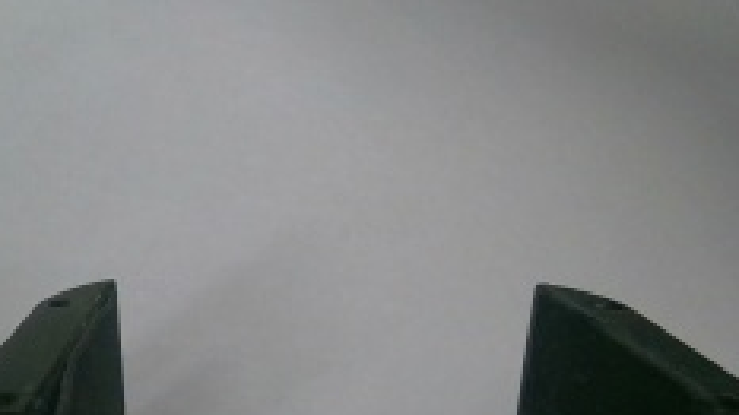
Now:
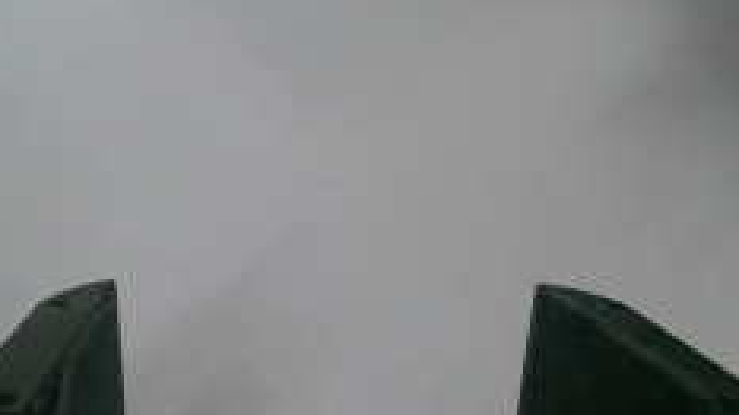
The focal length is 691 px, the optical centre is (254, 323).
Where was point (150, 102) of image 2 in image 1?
[202, 85]
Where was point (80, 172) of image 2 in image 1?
[125, 154]
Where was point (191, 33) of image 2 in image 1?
[249, 14]
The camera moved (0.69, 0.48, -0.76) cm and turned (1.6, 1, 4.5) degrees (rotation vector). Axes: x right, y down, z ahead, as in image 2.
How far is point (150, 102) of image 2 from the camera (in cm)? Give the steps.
Match in image 1: (202, 85)
Lens distortion: small
Without the rotation = (202, 85) rotated by (-1.6, -1, -4.5) degrees = (173, 111)
Parallax in x = 173 - 150 = 23 px
Pixels from centre = 173 - 254 = -81 px
Depth = (focal length · move right - pixels from centre · move ahead) / parallax = (691 · 0.69 - (-81) · (-0.76)) / 23 = (476.79 - 61.56) / 23 = 415.23 / 23 = 18.1 cm
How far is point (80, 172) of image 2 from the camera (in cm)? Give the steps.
Match in image 1: (125, 154)
Lens distortion: small
Without the rotation = (125, 154) rotated by (-1.6, -1, -4.5) degrees = (101, 185)
Parallax in x = 101 - 80 = 21 px
Pixels from centre = 101 - 254 = -153 px
Depth = (focal length · move right - pixels from centre · move ahead) / parallax = (691 · 0.69 - (-153) · (-0.76)) / 21 = (476.79 - 116.28) / 21 = 360.51 / 21 = 17.2 cm
